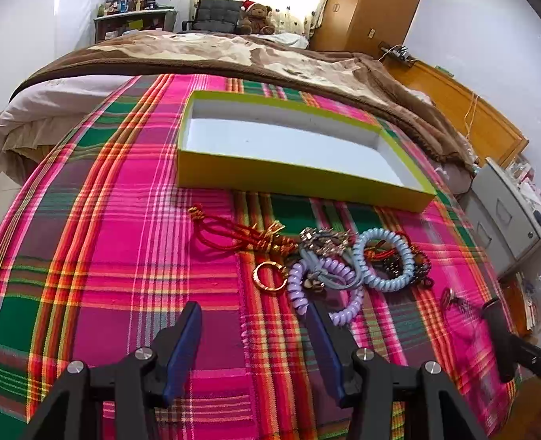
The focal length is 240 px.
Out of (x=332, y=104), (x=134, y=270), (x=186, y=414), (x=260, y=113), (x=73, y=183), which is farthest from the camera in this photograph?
(x=332, y=104)

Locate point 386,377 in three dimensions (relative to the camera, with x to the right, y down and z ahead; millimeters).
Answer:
(39, 49, 60)

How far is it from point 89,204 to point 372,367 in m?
0.197

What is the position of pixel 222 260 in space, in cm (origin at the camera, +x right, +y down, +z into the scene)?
(-3.0, 2.5, 14.7)

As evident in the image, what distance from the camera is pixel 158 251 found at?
13.9cm

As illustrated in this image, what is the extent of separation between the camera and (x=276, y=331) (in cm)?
12.6

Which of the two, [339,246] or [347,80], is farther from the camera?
[347,80]

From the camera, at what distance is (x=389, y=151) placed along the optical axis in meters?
0.318

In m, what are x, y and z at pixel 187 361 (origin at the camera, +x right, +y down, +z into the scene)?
(-0.032, 0.056, 0.081)

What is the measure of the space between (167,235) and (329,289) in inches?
4.44

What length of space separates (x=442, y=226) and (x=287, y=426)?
296 millimetres

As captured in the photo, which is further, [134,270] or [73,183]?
[73,183]

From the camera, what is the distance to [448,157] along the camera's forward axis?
69.6 cm

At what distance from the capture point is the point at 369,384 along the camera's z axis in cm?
5.8

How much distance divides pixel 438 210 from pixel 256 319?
0.307 metres

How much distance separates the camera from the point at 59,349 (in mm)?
77

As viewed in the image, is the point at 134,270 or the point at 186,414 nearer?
the point at 186,414

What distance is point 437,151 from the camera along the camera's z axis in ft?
2.286

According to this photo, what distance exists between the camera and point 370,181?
8.05 inches

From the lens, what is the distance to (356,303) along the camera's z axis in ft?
0.473

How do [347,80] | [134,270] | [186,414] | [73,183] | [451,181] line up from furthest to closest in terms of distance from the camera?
[347,80], [451,181], [73,183], [134,270], [186,414]

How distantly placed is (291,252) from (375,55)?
2250 millimetres

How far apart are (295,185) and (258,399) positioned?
0.513 feet
